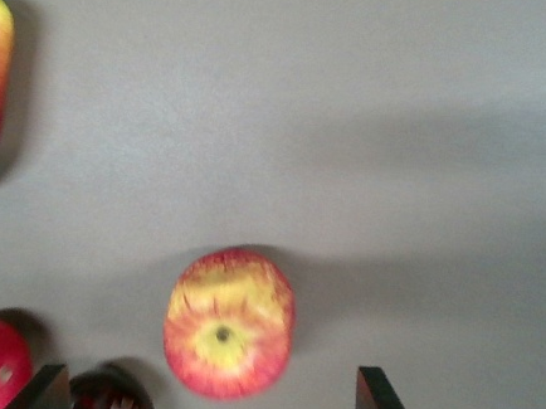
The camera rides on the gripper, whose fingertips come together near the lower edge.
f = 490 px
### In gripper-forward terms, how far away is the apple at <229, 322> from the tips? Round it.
7 cm

